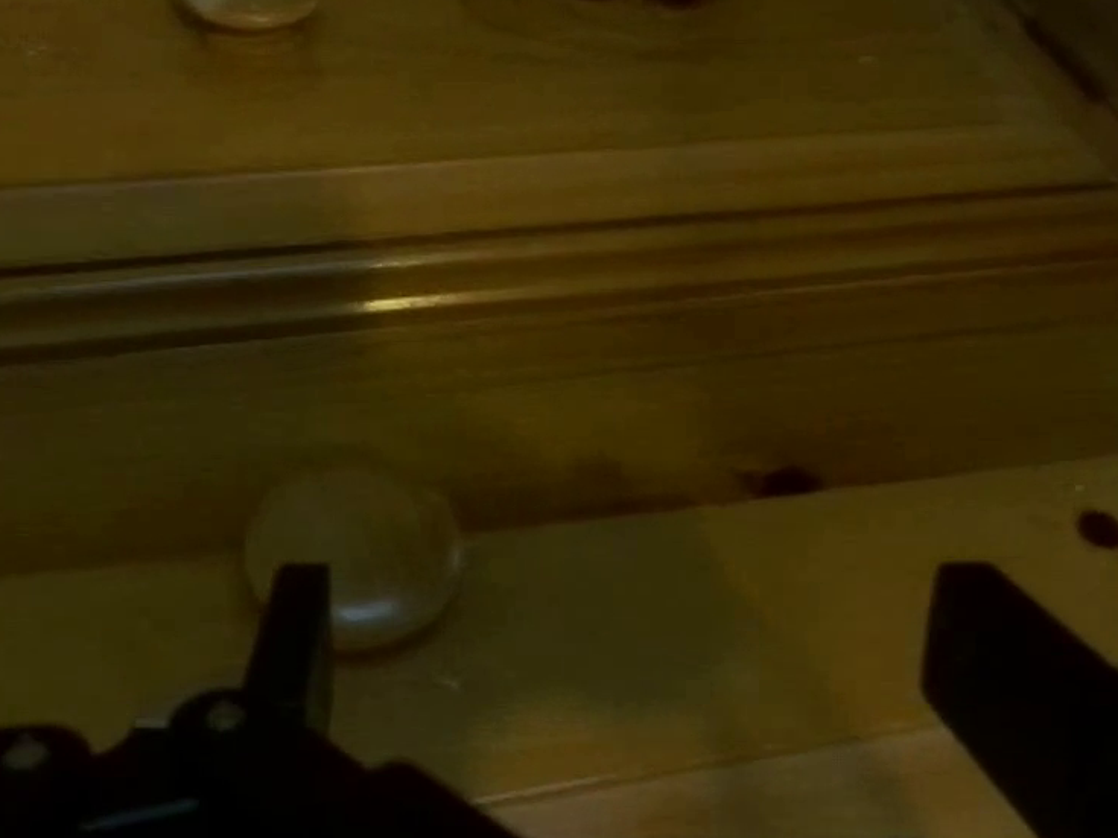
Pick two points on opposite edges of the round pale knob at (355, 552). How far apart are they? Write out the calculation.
Actual size ≈ 4.6 cm
Edge pixels: (265, 497), (448, 609)
Size in pixels = √((448 − 265)² + (609 − 497)²) = 215 px
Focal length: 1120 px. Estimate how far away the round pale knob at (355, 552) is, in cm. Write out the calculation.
Depth = focal length × actual size ÷ size in pixels = 1120 × 4.6 ÷ 215 = 24.0 cm
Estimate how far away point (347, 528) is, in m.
0.23
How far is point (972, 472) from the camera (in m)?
0.27
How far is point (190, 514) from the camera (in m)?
0.25
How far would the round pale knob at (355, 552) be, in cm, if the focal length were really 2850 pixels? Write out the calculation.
Depth = focal length × actual size ÷ size in pixels = 2850 × 4.6 ÷ 215 = 61.0 cm
